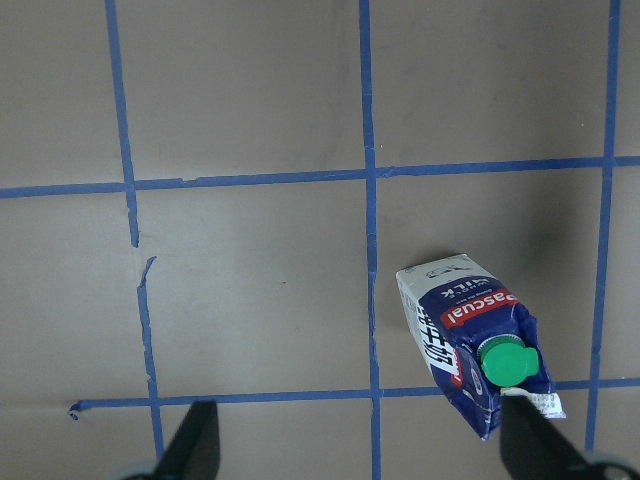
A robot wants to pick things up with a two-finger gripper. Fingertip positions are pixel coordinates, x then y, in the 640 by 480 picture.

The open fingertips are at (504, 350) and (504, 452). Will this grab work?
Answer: No

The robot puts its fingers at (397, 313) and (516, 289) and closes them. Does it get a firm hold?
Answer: No

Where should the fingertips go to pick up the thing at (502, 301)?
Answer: [[474, 436], [551, 355]]

